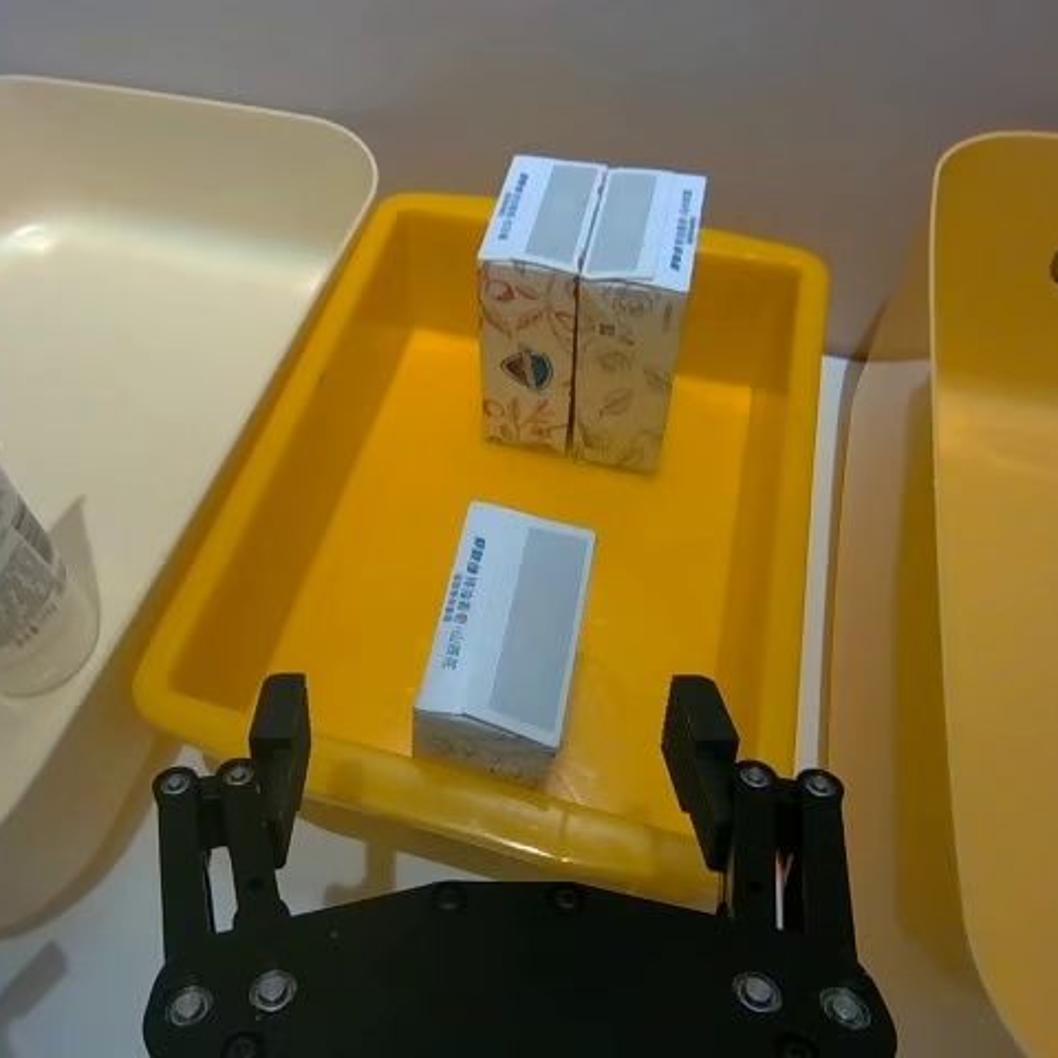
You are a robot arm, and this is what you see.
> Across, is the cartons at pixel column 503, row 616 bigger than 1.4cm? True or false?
True
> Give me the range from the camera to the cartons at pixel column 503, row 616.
21.2cm, roughly.
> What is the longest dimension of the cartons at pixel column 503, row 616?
Looks like 6.5cm.
